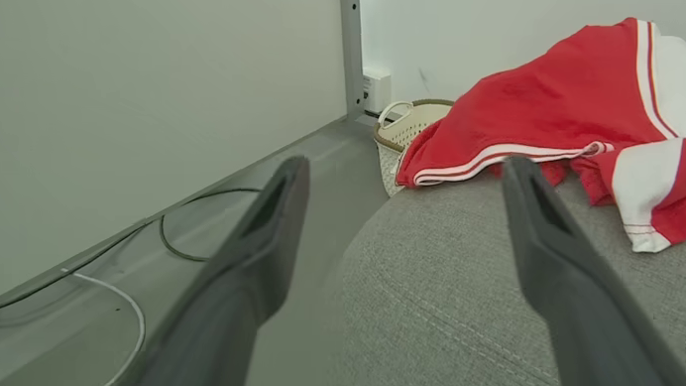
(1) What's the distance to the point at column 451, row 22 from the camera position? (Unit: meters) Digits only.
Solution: 0.880
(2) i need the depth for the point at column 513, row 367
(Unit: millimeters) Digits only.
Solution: 273
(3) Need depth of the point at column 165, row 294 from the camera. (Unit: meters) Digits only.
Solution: 0.779
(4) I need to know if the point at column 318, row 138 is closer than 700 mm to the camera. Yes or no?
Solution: no
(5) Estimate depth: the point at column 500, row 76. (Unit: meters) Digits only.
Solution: 0.377
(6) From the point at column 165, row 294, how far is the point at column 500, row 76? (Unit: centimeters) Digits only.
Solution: 60.8
